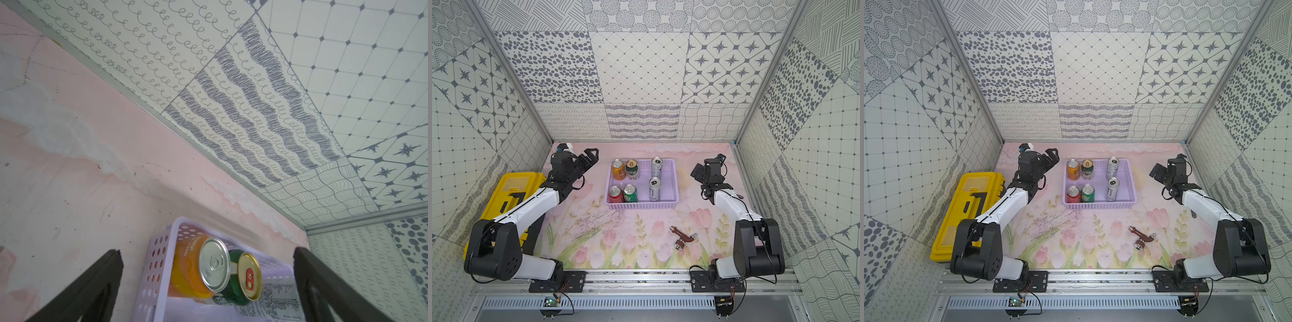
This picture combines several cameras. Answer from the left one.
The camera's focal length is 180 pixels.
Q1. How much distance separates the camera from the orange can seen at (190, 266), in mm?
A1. 208 millimetres

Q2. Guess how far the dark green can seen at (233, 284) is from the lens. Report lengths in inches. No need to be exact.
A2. 9 inches

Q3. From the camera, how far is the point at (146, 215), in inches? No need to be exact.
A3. 12 inches

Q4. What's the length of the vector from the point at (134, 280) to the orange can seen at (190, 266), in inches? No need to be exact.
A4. 4 inches

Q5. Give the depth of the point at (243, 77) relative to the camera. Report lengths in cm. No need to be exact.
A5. 36 centimetres

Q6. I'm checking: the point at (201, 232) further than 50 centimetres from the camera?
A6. Nope

